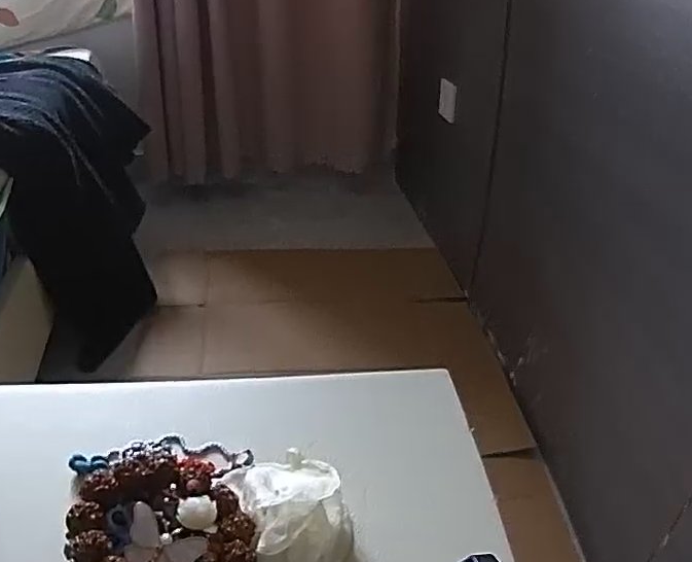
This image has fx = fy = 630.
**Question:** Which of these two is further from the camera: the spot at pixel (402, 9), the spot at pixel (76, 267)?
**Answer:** The spot at pixel (402, 9).

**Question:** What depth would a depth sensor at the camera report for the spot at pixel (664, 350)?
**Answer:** Roughly 2.2 feet.

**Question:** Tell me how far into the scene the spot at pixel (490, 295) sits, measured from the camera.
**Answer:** Roughly 4.0 feet.

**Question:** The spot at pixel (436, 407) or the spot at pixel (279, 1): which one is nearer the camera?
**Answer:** The spot at pixel (436, 407).

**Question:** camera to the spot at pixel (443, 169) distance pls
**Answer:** Roughly 4.8 feet.

